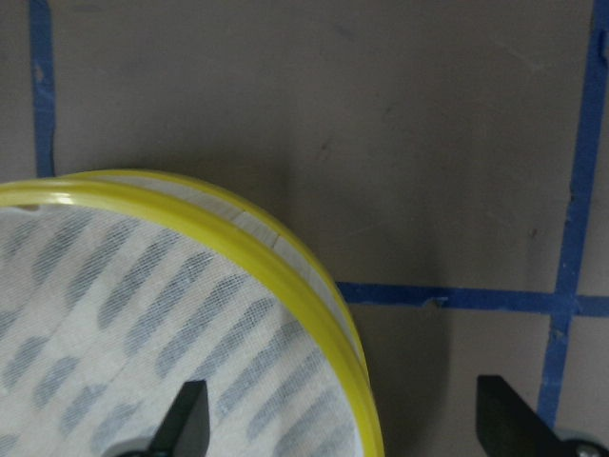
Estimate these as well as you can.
| camera depth of pixel (x=318, y=176) | 7.7 inches |
| pixel (x=576, y=78) depth from viewpoint | 7.3 inches |
| pixel (x=111, y=134) distance from viewpoint | 7.7 inches |
| measured depth of pixel (x=378, y=96) | 7.4 inches |
| range pixel (x=3, y=428) to pixel (x=378, y=96) | 8.8 inches |
| pixel (x=3, y=428) depth value | 7.8 inches |
